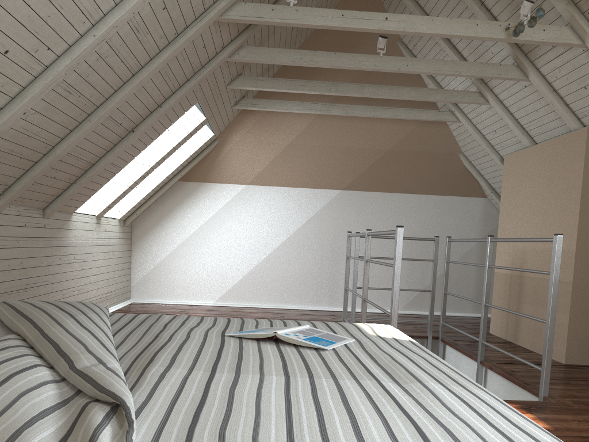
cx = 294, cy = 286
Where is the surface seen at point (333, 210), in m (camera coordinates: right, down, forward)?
(0.41, -0.81, 5.40)

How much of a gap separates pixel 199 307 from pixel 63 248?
185cm

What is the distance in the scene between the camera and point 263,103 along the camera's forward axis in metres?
4.46

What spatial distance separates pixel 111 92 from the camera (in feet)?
8.44

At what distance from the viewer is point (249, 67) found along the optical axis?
3874 mm

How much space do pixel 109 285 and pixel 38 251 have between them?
4.87 feet

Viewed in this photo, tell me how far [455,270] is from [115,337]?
478cm

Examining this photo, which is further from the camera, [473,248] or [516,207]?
[473,248]

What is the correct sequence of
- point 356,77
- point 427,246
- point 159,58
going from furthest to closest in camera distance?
1. point 427,246
2. point 356,77
3. point 159,58

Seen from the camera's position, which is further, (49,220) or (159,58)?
(49,220)

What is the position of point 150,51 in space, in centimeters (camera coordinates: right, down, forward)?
(-72, -117, 252)

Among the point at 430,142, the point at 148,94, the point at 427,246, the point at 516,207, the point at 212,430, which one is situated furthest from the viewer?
the point at 427,246

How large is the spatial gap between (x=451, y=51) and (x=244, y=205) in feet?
8.09

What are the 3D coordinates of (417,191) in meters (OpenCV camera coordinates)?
(1.31, -1.02, 5.41)

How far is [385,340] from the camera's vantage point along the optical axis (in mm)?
1427

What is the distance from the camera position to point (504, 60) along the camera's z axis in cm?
349

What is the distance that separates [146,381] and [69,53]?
5.60 ft

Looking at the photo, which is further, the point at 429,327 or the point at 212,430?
the point at 429,327

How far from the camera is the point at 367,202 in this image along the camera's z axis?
5.41 meters

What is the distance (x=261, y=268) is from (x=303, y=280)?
18.7 inches

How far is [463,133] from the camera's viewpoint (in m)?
4.78

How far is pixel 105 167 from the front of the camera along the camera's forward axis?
11.2 ft

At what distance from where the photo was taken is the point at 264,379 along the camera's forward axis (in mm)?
926
